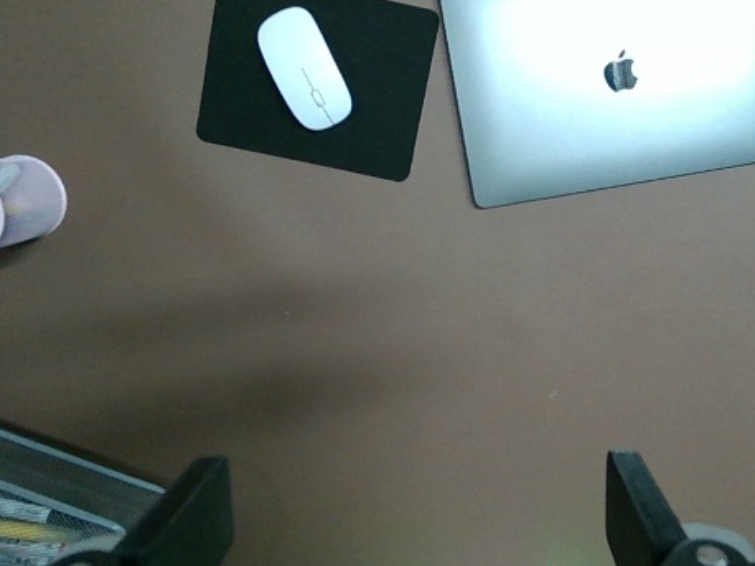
How much jaw opening does the white mouse require in cm? Number only.

5.5

I want to know how far the silver-grey laptop is from the camera. Measure in cm. Number only.

59.2

Whats the length of the white mouse
Measure in cm. Number only.

11.3

Judging from the image, how far is the white mouse at pixel (294, 47) from the silver-grey laptop at pixel (627, 66) in cm? Number only.

30.5

